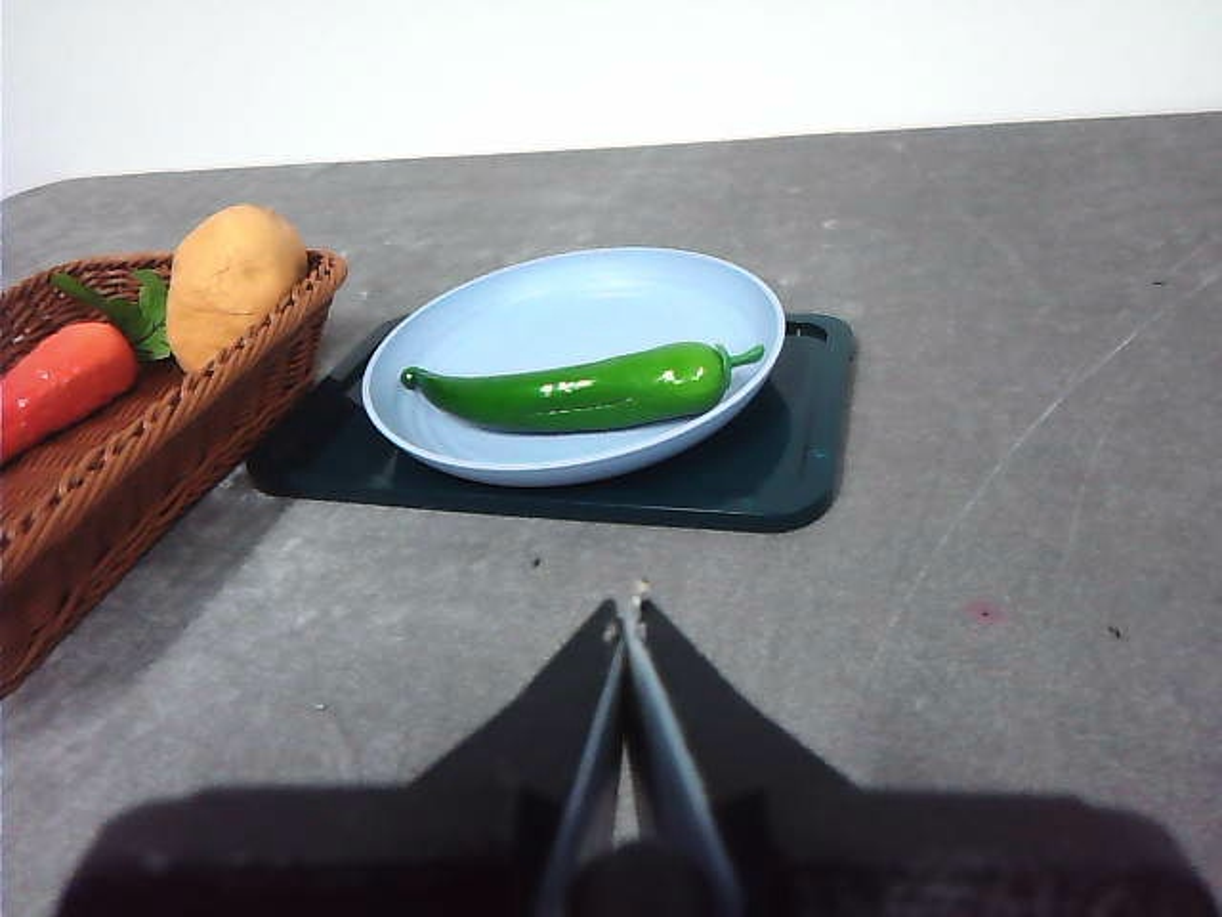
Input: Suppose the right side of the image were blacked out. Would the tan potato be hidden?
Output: No.
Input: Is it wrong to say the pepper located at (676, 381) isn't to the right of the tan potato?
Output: Yes.
